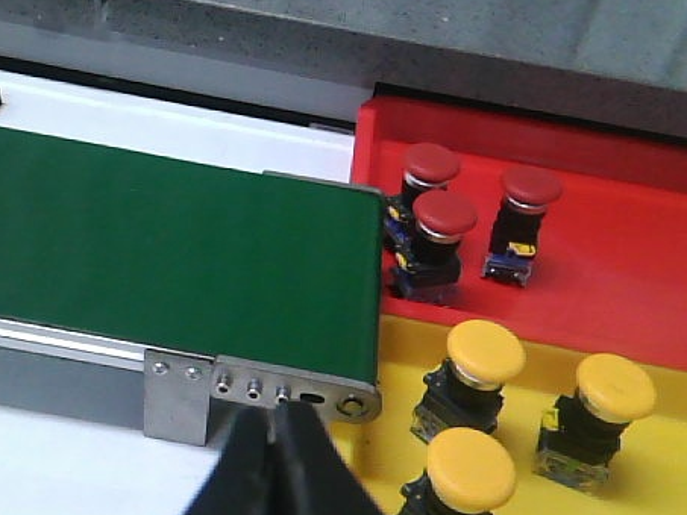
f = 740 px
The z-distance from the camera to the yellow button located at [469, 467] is 31.0 cm.
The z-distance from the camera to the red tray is 54.6 cm.
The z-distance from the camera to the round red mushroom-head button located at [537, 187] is 46.7 cm.
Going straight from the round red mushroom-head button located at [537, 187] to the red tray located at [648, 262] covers 14.2 cm.
